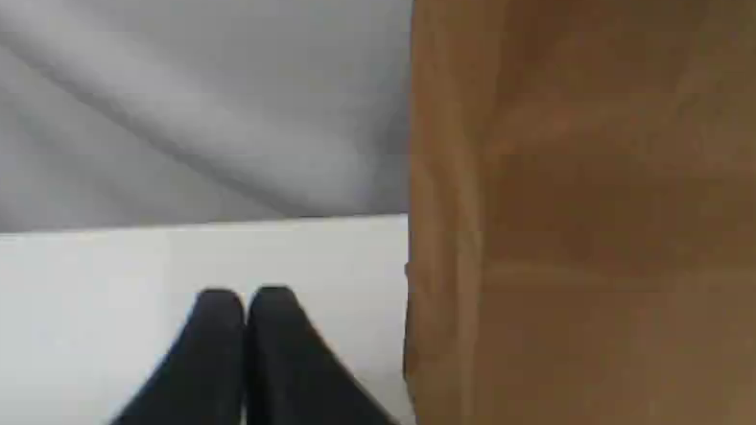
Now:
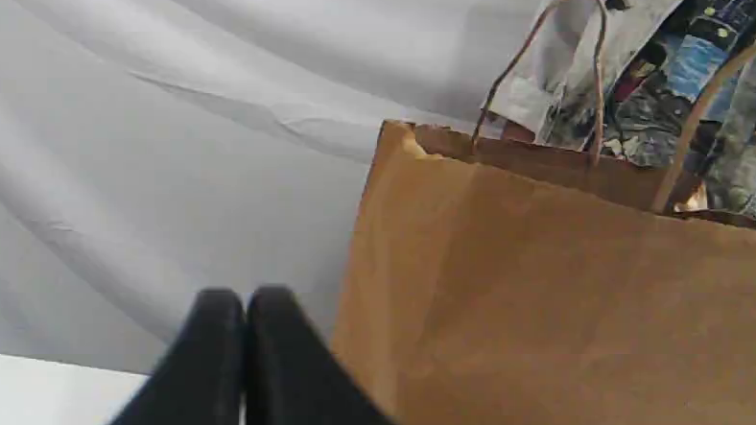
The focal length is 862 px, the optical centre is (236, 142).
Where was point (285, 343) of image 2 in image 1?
on the gripper
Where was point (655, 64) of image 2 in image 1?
out of view
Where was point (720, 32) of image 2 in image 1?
out of view
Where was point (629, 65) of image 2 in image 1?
out of view
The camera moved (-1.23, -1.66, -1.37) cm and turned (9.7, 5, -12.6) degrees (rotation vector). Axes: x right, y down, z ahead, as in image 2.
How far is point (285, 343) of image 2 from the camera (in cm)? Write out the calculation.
In image 1: it moves with the camera, so can't triangulate
Depth by eye ≈ 9.9 cm
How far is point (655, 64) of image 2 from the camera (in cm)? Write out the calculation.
In image 1: out of view, so can't triangulate
Depth by eye ≈ 86.0 cm
